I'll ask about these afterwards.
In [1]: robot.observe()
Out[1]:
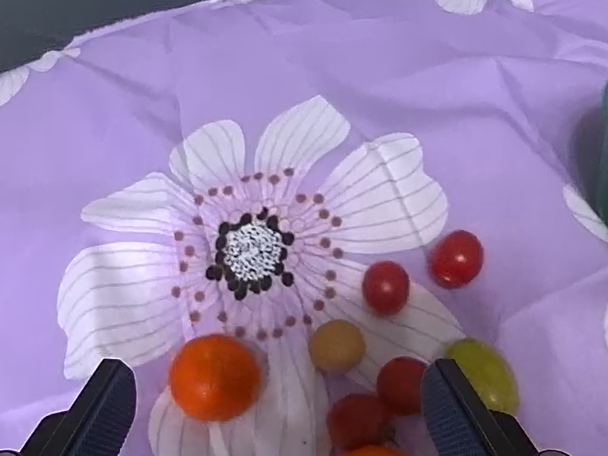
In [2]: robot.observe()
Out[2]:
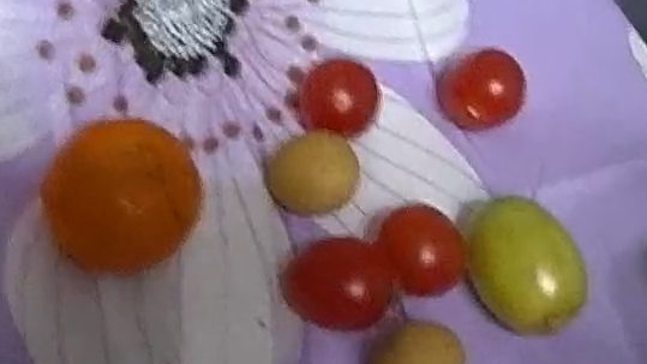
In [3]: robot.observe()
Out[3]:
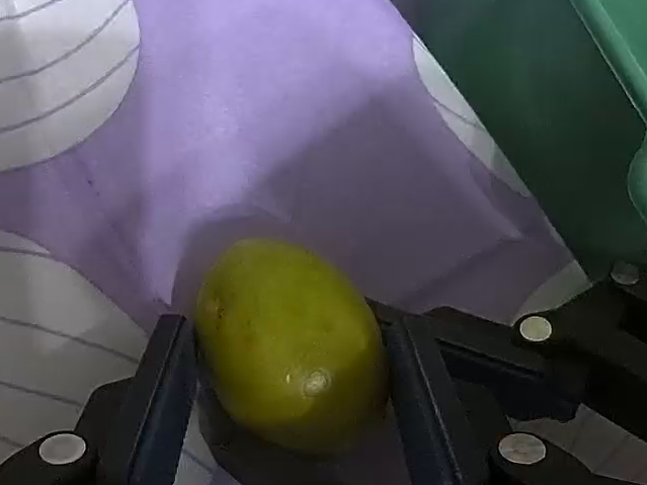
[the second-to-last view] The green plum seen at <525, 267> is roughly four centimetres across.
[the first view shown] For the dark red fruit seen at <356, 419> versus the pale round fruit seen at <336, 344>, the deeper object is the pale round fruit.
